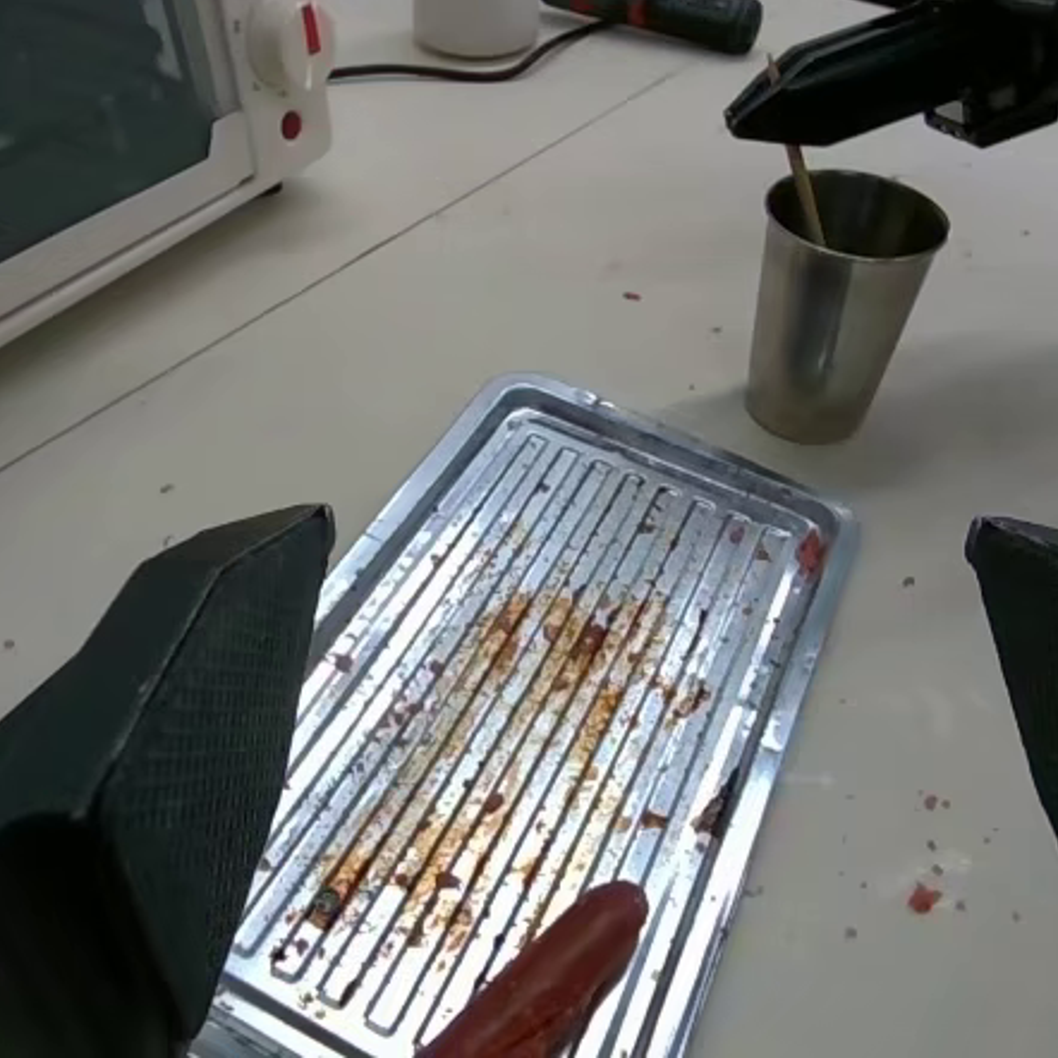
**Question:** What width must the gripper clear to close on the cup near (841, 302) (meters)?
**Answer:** About 0.052 m.

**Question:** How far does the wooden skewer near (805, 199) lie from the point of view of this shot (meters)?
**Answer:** About 0.321 m.

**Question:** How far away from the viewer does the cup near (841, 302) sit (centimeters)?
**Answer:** About 30.5 cm.

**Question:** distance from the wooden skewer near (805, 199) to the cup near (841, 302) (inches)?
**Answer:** About 1.7 in.

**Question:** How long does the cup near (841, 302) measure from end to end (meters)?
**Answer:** About 0.093 m.

